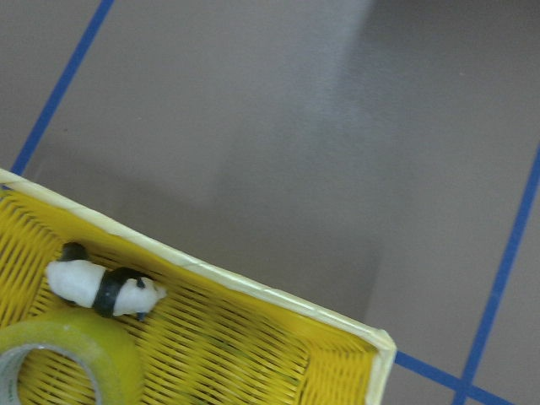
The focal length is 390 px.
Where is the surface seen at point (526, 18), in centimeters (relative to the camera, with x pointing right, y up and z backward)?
(23.6, 16.8, -35.5)

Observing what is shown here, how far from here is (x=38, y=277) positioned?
0.961 ft

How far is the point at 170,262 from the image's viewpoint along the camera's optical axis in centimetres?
25.1

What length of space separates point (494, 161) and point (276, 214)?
194 millimetres

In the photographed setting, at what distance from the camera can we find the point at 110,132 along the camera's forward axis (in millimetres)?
331

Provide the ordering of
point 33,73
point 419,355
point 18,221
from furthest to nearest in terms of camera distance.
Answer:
point 33,73 > point 419,355 > point 18,221

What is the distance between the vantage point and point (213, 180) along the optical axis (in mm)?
328

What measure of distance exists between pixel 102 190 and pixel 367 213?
0.729 feet

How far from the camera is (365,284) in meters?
0.320

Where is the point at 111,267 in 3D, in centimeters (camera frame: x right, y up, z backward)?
(-12.1, -5.0, -29.8)

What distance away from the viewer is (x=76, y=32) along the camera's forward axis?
0.342m

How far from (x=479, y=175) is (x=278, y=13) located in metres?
0.227

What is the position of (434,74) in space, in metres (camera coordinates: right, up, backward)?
(0.146, 0.112, -0.346)

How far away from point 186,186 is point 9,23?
0.216 metres

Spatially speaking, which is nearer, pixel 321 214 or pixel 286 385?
pixel 286 385

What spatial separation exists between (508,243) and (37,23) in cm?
45.0

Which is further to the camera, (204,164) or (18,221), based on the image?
(204,164)

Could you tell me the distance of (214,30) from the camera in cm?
34.5

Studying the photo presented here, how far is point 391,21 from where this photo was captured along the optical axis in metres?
0.351

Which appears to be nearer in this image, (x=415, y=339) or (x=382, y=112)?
(x=415, y=339)

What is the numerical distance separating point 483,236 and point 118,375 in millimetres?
301

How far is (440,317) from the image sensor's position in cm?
31.8

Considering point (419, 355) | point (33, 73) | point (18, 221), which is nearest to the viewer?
point (18, 221)
